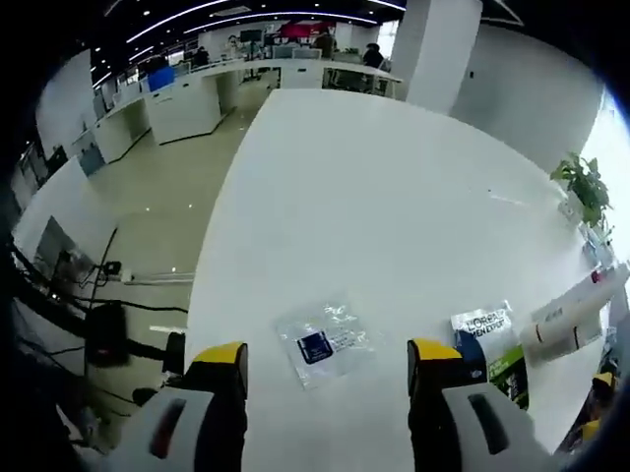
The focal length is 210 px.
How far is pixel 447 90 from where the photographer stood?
1.779 metres

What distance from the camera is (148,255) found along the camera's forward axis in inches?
47.55

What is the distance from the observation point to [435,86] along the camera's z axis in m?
1.837

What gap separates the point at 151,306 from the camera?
0.965 meters

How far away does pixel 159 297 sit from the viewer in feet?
3.371

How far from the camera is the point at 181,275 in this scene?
1.139m

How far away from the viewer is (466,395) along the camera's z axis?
4.8 cm
